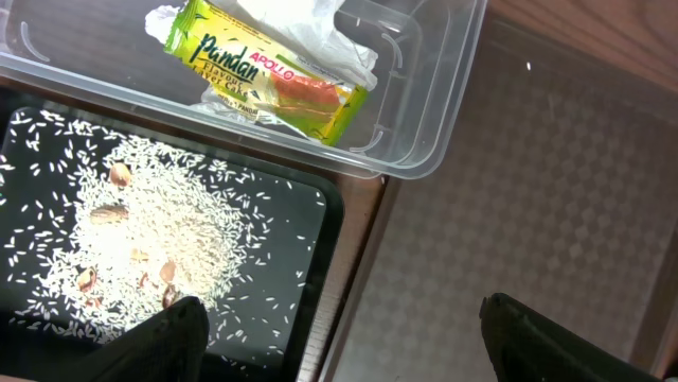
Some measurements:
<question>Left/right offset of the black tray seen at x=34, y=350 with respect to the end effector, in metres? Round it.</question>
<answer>Left by 0.24 metres.</answer>
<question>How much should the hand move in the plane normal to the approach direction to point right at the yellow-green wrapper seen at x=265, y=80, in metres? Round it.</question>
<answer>Left by 0.05 metres, up by 0.04 metres.</answer>
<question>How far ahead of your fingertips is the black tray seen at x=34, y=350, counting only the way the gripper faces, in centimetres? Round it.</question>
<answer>11 centimetres.</answer>
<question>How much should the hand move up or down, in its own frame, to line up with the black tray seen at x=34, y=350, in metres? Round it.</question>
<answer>Down by 0.16 metres.</answer>
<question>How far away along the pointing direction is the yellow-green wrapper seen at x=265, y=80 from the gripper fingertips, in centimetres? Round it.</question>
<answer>19 centimetres.</answer>
